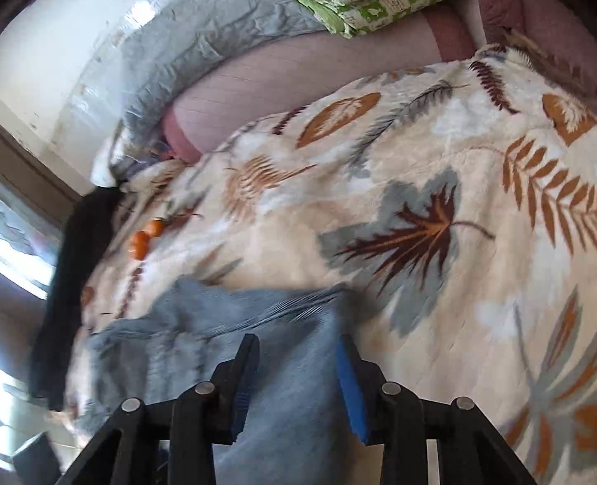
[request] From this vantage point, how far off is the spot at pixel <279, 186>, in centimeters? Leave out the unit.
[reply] 27.3
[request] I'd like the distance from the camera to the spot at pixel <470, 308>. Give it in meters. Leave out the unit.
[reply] 0.134
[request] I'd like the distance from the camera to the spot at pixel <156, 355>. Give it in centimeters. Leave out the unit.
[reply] 22.3
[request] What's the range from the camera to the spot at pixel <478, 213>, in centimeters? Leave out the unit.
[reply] 16.8
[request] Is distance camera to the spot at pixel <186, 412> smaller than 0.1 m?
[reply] yes
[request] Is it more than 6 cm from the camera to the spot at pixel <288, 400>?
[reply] yes
